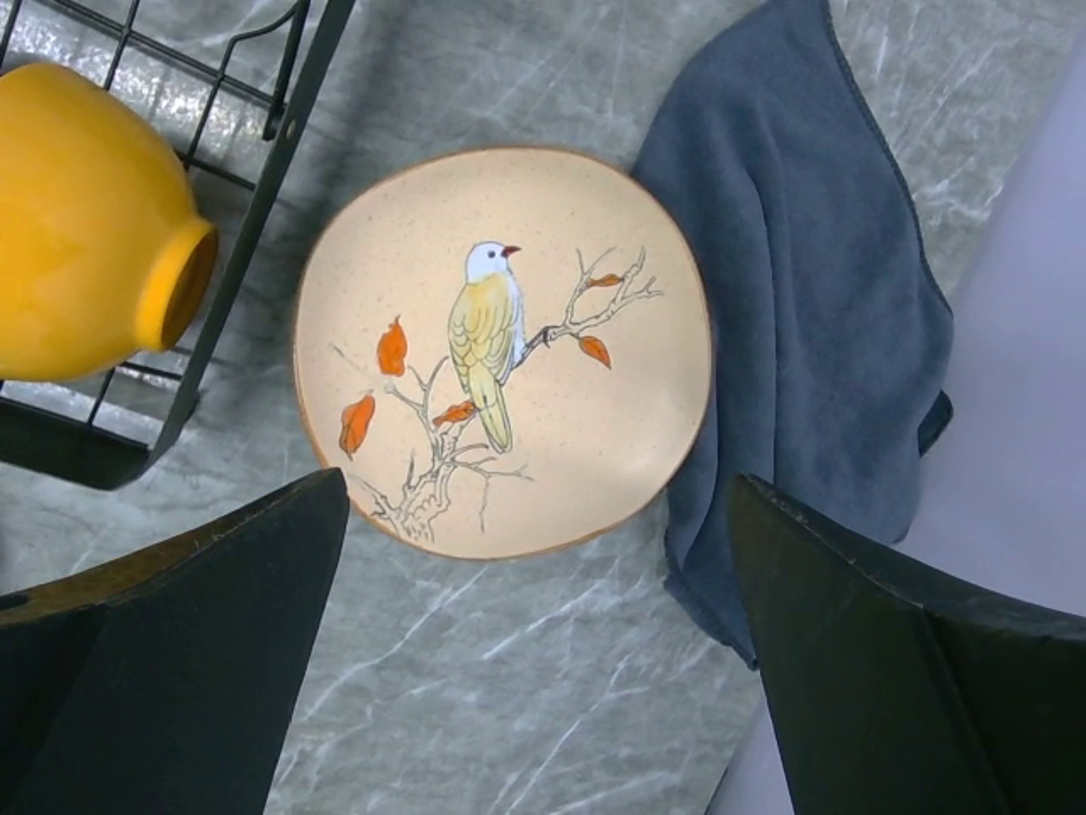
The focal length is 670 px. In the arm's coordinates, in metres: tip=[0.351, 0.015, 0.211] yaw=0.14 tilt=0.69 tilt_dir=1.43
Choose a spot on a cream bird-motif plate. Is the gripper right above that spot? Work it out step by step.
Cream bird-motif plate: pixel (503, 357)
Spot straight below the gripper: (464, 361)
Error right in the picture ~ 0.019 m
Error up in the picture ~ 0.001 m
Picture right, in the arm's axes = (cos(yaw), sin(yaw)) = (cos(0.14), sin(0.14)) = (0.990, 0.140)
Picture up, in the arm's axes = (-sin(yaw), cos(yaw)) = (-0.140, 0.990)
Move = error right * picture right + error up * picture up = 0.019 * (0.990, 0.140) + 0.001 * (-0.140, 0.990) = (0.019, 0.004) m
Goal = tip + move = (0.351, 0.015) + (0.019, 0.004) = (0.370, 0.019) m
Distance to move = sqrt(0.019**2 + 0.004**2) = 0.019 m
Lined up (within 0.02 m)? 0.019 < 0.02, so yes
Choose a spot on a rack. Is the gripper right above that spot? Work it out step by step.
Rack: pixel (73, 432)
Spot straight below the gripper: (464, 361)
Error right in the picture ~ -0.169 m
Error up in the picture ~ -0.022 m
Picture right, in the arm's axes = (cos(yaw), sin(yaw)) = (cos(0.14), sin(0.14)) = (0.990, 0.140)
Picture up, in the arm's axes = (-sin(yaw), cos(yaw)) = (-0.140, 0.990)
Move = error right * picture right + error up * picture up = -0.169 * (0.990, 0.140) + (-0.022) * (-0.140, 0.990) = (-0.164, -0.045) m
Goal = tip + move = (0.351, 0.015) + (-0.164, -0.045) = (0.187, -0.030) m
Distance to move = sqrt((-0.164)**2 + (-0.045)**2) = 0.170 m
Lined up (within 0.02 m)? 0.170 >= 0.02, so no
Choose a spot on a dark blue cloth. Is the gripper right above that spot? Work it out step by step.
Dark blue cloth: pixel (767, 160)
Spot straight below the gripper: (464, 361)
Error right in the picture ~ 0.155 m
Error up in the picture ~ 0.097 m
Picture right, in the arm's axes = (cos(yaw), sin(yaw)) = (cos(0.14), sin(0.14)) = (0.990, 0.140)
Picture up, in the arm's axes = (-sin(yaw), cos(yaw)) = (-0.140, 0.990)
Move = error right * picture right + error up * picture up = 0.155 * (0.990, 0.140) + 0.097 * (-0.140, 0.990) = (0.140, 0.118) m
Goal = tip + move = (0.351, 0.015) + (0.140, 0.118) = (0.491, 0.133) m
Distance to move = sqrt(0.140**2 + 0.118**2) = 0.183 m
Lined up (within 0.02 m)? 0.183 >= 0.02, so no
